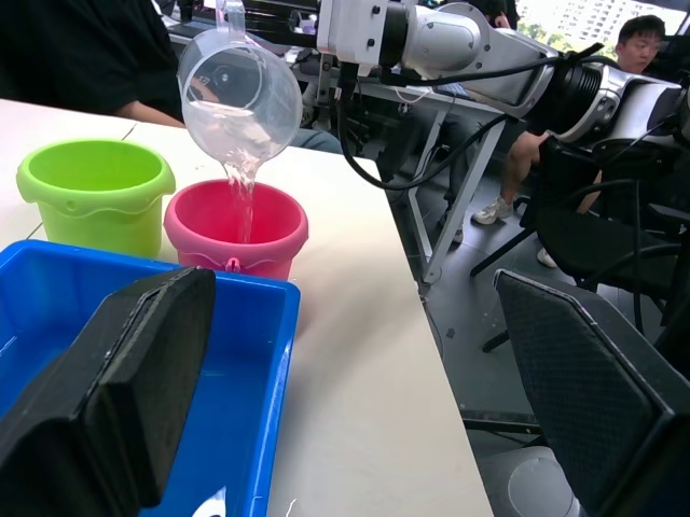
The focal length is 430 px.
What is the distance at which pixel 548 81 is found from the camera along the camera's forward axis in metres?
0.313

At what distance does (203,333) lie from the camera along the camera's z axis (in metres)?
0.089

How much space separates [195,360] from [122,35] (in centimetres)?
106.8

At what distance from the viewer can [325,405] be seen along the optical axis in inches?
11.69

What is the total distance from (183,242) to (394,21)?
0.204m

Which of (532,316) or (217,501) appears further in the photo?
(217,501)

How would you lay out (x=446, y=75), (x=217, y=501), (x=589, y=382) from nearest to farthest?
(x=589, y=382)
(x=217, y=501)
(x=446, y=75)

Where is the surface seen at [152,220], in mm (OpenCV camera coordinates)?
(-158, -33, 346)

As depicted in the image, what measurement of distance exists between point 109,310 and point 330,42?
9.97 inches

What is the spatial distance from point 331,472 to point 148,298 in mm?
225

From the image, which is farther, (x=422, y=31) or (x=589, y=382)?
(x=422, y=31)

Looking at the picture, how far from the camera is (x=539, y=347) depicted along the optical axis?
0.079 m

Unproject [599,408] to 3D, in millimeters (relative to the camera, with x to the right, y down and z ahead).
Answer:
(39, 22, 63)

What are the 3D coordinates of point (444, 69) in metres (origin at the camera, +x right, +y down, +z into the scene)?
(0.072, -0.137, 0.302)

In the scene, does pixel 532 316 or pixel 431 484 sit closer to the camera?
pixel 532 316

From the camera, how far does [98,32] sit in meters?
0.852

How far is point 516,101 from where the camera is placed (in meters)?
0.324

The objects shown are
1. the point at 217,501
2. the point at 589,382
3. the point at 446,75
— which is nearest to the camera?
the point at 589,382

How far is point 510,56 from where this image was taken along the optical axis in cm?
30.3

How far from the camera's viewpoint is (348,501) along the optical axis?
0.800 feet

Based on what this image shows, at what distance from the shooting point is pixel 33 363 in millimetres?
269

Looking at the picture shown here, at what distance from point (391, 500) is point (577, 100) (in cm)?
31.3

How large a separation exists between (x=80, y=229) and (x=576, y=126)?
389 mm
